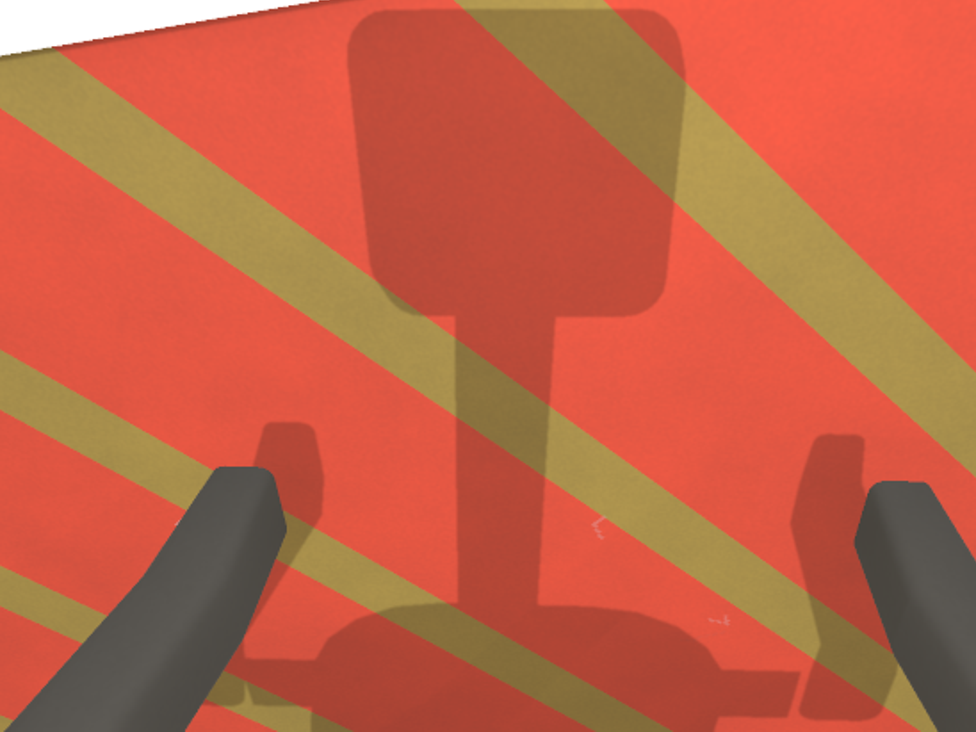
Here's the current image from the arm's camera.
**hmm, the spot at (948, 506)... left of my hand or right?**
right

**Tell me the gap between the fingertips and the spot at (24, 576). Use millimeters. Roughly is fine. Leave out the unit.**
120

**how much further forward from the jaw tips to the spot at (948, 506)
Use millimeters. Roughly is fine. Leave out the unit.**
22

